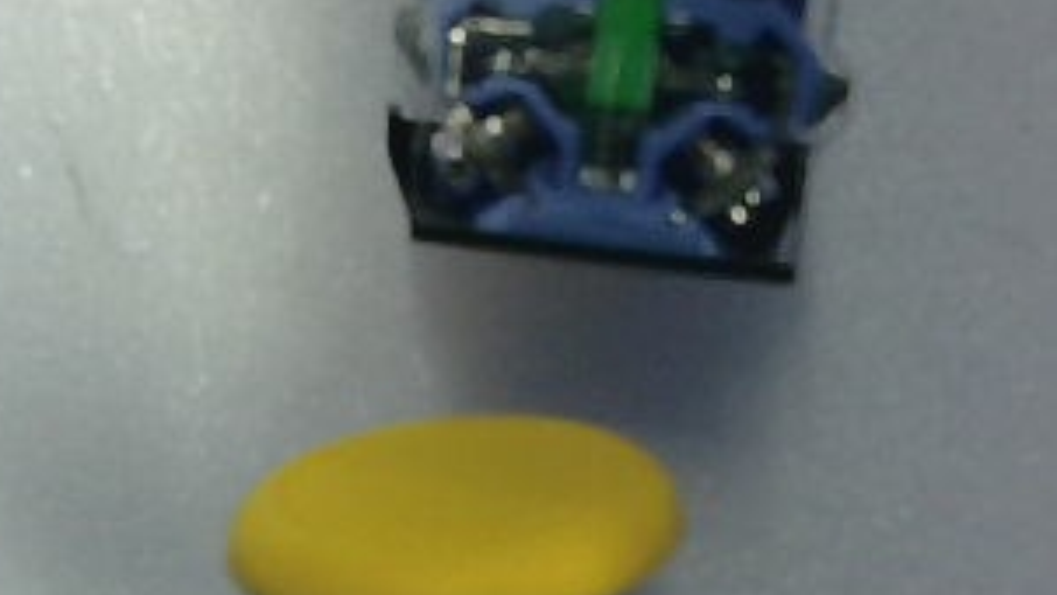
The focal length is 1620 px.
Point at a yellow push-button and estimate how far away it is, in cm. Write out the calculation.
Location: (453, 526)
Edges: (233, 550), (675, 503)
Size in the image = sqrt((675 - 233)^2 + (550 - 503)^2) = 444 px
Actual size ≈ 4.0 cm
Distance from the camera = focal length * actual size / size in the image = 1620 * 4.0 / 444 = 14.6 cm
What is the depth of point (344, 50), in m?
0.159
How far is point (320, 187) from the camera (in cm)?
16.1
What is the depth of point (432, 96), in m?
0.132
